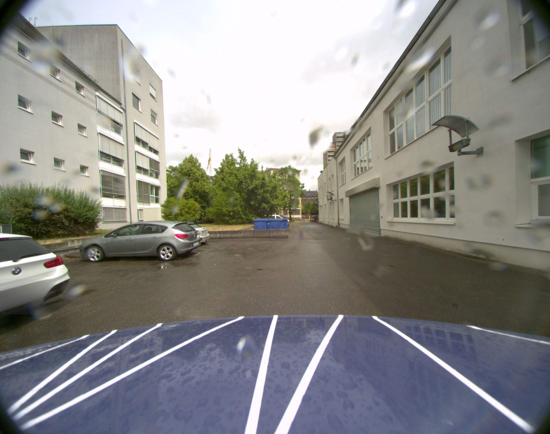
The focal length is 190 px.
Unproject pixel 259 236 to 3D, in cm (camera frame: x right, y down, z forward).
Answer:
(-106, 109, 1230)

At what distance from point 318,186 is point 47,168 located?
35171mm

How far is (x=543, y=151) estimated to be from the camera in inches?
184

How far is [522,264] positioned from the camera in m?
4.71

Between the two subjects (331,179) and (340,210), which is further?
(331,179)

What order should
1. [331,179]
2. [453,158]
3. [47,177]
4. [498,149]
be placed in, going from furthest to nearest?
[331,179] → [47,177] → [453,158] → [498,149]

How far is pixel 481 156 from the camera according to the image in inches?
219

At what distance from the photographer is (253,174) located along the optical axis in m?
20.9

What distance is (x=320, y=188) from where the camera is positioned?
35686mm

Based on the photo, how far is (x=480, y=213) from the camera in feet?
18.7

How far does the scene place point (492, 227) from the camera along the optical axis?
17.6 ft

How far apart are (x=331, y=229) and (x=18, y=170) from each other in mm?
23830

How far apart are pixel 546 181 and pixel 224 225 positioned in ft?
67.4

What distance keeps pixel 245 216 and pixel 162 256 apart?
14368 mm

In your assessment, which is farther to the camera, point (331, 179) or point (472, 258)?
point (331, 179)

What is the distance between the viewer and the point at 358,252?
8.01 meters

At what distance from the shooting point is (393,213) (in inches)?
442

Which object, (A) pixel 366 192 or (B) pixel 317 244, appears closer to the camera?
(B) pixel 317 244

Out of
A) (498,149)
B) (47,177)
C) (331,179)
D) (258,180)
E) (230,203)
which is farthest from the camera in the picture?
(331,179)

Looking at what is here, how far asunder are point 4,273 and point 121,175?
19.3 metres

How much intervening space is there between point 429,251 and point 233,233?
32.8ft

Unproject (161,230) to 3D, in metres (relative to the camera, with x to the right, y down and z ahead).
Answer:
(-4.22, 0.40, 7.12)

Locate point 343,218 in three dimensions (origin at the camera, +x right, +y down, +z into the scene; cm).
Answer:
(782, -3, 2242)
